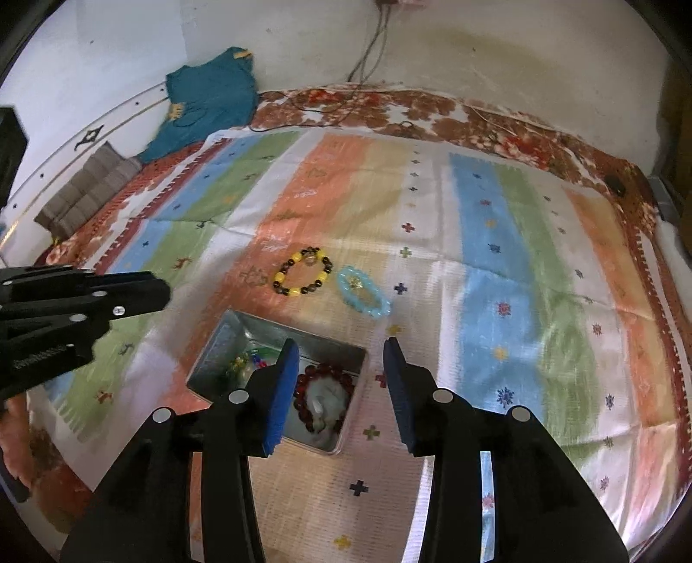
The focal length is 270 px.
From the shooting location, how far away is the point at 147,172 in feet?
1.943

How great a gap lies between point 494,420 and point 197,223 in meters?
0.487

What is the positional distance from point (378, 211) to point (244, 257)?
0.219 meters

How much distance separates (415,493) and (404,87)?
1.034 metres

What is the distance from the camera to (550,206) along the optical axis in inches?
17.56

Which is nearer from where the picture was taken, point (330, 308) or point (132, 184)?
point (330, 308)

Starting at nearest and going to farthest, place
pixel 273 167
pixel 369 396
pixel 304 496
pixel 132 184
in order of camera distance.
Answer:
pixel 304 496
pixel 369 396
pixel 273 167
pixel 132 184

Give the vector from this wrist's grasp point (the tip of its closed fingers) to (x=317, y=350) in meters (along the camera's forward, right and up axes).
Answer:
(0.112, -0.027, -0.025)

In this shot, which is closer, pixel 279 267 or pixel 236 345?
pixel 236 345

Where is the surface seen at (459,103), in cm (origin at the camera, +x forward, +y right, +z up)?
(67.0, 37.7, 59.1)

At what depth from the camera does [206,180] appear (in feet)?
1.700

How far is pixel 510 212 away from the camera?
0.420 metres

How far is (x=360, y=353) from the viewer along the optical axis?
21.5 centimetres

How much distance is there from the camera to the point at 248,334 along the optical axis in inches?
10.56

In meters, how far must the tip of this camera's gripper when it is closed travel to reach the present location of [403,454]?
0.144

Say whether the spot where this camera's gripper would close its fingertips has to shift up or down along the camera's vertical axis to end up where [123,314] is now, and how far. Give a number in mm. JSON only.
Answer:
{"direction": "up", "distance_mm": 21}

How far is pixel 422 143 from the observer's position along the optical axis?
0.593m

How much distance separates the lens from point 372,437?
216 millimetres

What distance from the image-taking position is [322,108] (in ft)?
2.389

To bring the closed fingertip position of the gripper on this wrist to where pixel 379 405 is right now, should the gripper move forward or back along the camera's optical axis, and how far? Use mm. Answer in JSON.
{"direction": "forward", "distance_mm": 108}

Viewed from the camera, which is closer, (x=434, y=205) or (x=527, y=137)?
(x=434, y=205)

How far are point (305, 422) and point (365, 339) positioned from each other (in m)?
0.110

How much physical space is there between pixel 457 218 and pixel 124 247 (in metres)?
0.631

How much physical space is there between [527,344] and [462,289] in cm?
11.3

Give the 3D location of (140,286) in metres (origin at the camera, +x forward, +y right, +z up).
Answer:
(0.111, -0.108, -0.002)

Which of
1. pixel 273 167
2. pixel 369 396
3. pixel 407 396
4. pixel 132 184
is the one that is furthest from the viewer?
pixel 132 184

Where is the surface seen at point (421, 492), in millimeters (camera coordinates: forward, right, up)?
(170, 66, -179)
